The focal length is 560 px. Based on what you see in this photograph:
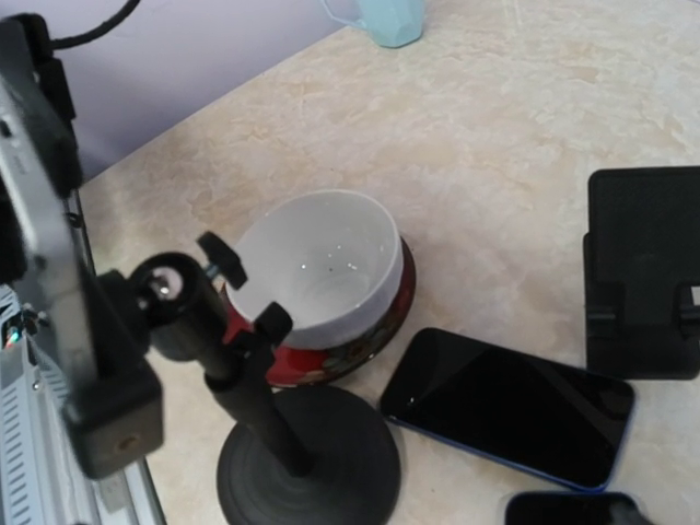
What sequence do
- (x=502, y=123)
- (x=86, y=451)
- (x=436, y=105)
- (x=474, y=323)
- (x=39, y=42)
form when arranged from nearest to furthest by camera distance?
(x=86, y=451) < (x=39, y=42) < (x=474, y=323) < (x=502, y=123) < (x=436, y=105)

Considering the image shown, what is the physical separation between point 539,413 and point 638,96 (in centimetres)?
32.3

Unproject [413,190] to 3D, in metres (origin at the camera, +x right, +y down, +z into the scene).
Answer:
(0.059, -0.062, 0.472)

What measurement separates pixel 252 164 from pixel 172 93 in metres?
0.227

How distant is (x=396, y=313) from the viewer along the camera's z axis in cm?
36.4

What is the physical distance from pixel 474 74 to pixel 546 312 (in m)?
0.304

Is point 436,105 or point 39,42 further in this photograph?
point 436,105

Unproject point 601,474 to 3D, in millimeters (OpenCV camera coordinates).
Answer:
(138, 113, 274)

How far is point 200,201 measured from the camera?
0.560 m

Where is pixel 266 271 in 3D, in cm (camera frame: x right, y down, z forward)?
(-5.5, 0.6, 39.0)

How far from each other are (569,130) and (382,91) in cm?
21.2

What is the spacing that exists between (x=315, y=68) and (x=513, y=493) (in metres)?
0.544

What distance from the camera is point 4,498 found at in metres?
0.391

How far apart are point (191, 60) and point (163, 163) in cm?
16.2

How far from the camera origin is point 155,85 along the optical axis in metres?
0.694

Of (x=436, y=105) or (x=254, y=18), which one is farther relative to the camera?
(x=254, y=18)

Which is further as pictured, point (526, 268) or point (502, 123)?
point (502, 123)

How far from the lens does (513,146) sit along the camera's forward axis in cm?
47.0

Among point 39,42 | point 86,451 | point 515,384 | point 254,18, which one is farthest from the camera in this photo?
point 254,18

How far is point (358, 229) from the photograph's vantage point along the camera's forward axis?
39.0 centimetres

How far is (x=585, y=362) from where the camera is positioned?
32.8 centimetres

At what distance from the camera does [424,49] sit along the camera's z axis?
0.619 metres

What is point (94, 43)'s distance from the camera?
2.048 ft
